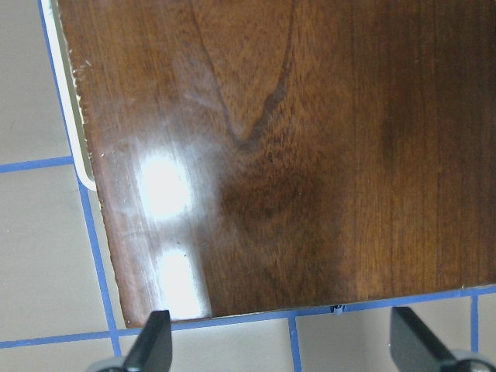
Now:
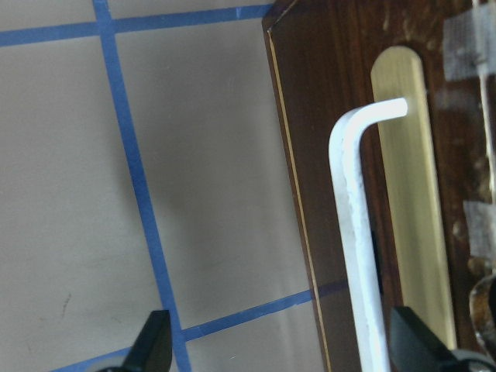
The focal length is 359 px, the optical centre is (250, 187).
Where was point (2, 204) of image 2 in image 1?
out of view
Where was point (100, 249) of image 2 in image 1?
[29, 94]
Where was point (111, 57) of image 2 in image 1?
out of view
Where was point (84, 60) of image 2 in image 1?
out of view
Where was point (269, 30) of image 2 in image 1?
out of view
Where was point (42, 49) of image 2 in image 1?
out of view
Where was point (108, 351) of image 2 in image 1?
[34, 159]
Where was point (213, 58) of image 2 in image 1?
out of view
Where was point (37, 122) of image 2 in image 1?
out of view
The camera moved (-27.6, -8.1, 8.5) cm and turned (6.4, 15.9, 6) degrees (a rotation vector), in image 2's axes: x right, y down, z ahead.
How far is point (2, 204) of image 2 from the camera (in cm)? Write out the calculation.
In image 1: out of view, so can't triangulate
Depth ≈ 24.9 cm
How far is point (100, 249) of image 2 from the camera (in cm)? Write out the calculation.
In image 1: (29, 94)
Lens distortion: small
Corrected for the turn = (29, 94) rotated by (-6.4, -15.9, -6) degrees = (-143, 152)
Parallax in x = -143 - 100 = -243 px
Pixels from centre = -143 - 250 = -393 px
Depth = (focal length × move right - pixels from centre × move ahead) / parallax = (359 × (-27.6) - (-393) × 8.5) / (-243) = (-9908.4 - (-3340.5)) / (-243) = -6567.9 / (-243) = 27.0 cm
